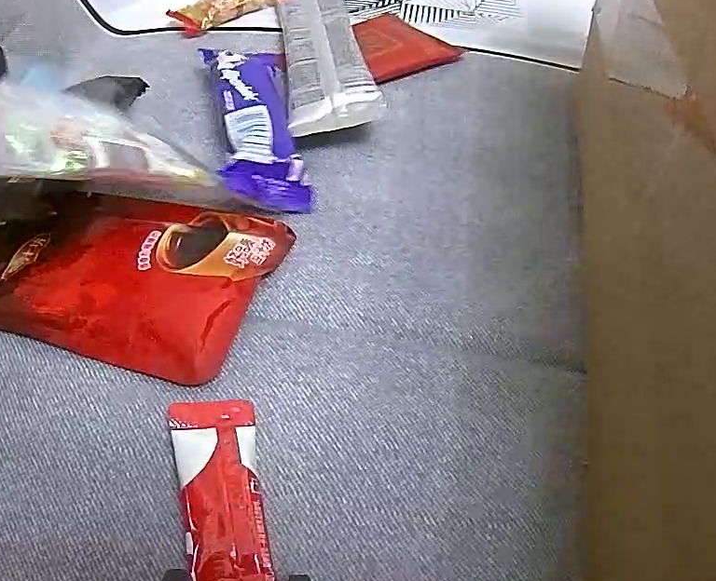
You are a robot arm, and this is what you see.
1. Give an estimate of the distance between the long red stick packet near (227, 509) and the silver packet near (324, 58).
about 9.0 inches
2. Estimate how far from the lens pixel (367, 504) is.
about 7.2 inches
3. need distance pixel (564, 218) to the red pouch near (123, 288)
about 6.6 inches
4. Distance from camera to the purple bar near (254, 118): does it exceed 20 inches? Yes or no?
no
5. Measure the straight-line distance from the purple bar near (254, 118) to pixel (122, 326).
about 4.6 inches
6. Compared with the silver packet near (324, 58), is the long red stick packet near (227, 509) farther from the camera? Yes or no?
no
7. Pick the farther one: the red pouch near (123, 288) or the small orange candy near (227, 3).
the small orange candy
